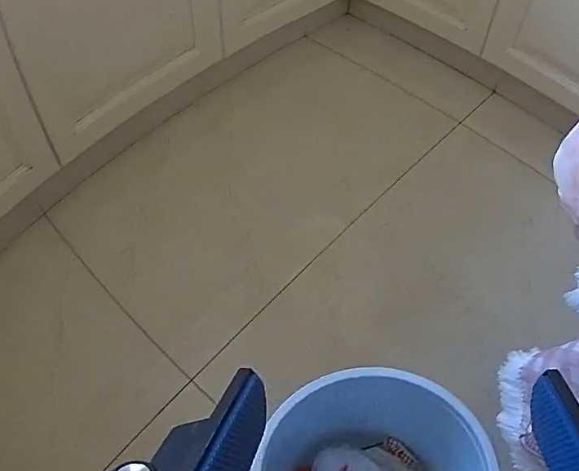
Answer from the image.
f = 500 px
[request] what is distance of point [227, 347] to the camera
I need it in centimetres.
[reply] 79.9 cm
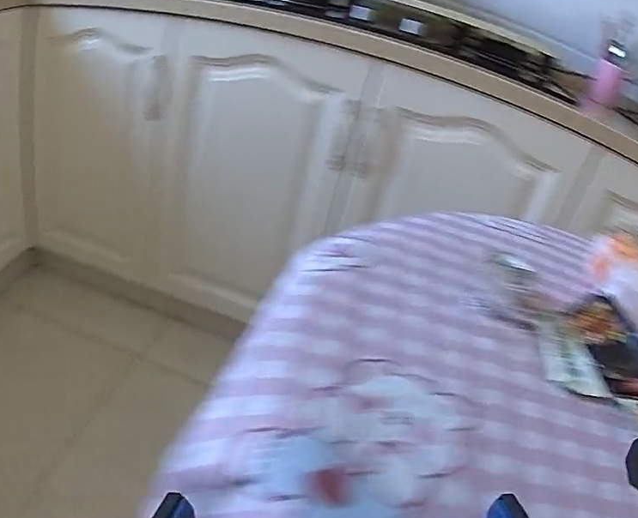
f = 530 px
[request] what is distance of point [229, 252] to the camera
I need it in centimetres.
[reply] 118.5 cm
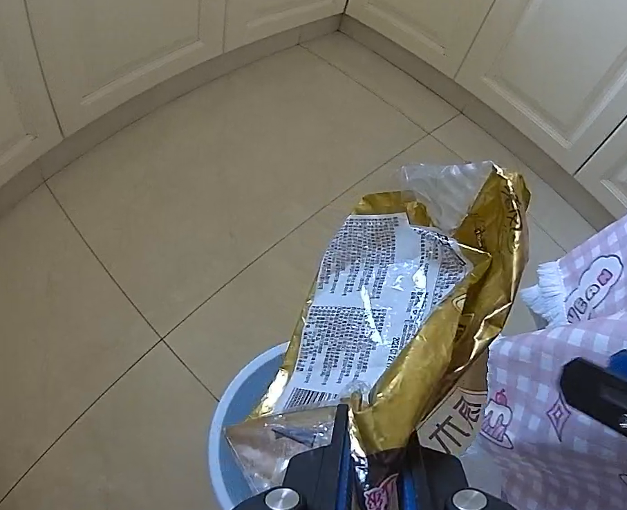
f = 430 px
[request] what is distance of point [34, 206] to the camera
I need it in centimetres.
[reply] 77.3 cm
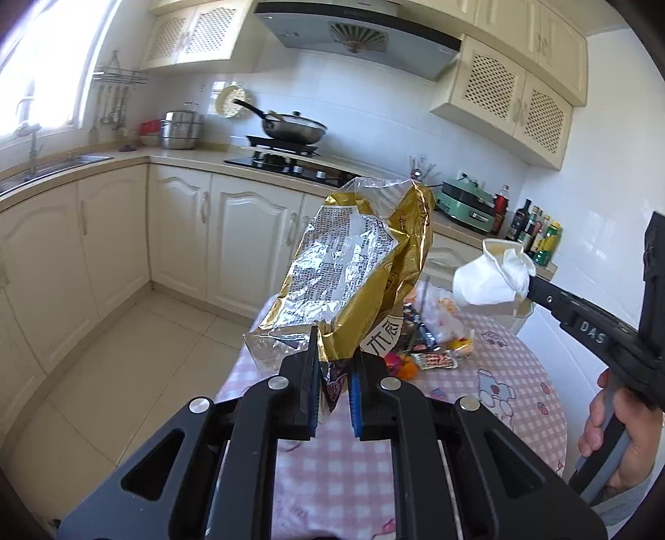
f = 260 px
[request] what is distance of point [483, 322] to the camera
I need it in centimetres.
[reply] 50.0 cm
